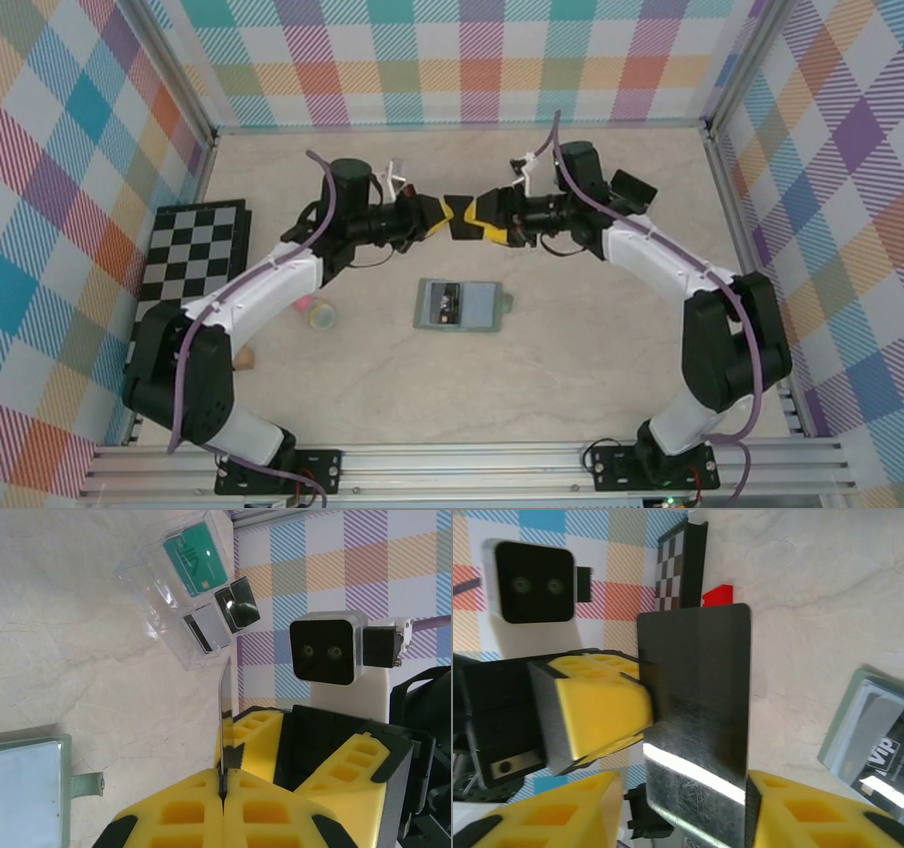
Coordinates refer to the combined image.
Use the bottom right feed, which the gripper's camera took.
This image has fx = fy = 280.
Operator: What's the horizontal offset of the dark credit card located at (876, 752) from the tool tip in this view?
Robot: 162 millimetres to the right
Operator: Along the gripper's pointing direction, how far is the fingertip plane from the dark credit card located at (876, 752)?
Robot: around 108 millimetres
